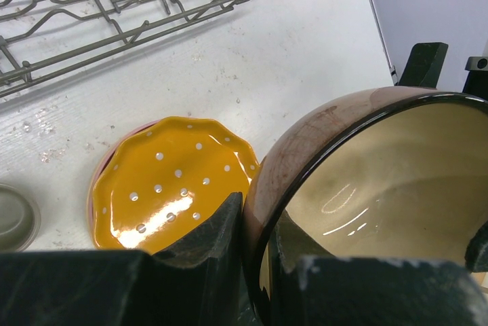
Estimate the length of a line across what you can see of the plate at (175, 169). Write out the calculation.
True span: about 17.4 cm
Edges: (92, 228), (234, 135)
Span in the image = sqrt((234 - 92)^2 + (228 - 135)^2) = 170 px
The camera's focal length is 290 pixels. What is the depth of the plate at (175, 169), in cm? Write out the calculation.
Depth = focal length * true span / span in the image = 290 * 17.4 / 170 = 29.7 cm
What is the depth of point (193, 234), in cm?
9.1
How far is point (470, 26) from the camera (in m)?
0.582
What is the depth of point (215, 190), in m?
0.352
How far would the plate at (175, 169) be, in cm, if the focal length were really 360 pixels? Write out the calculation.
Depth = focal length * true span / span in the image = 360 * 17.4 / 170 = 36.8 cm
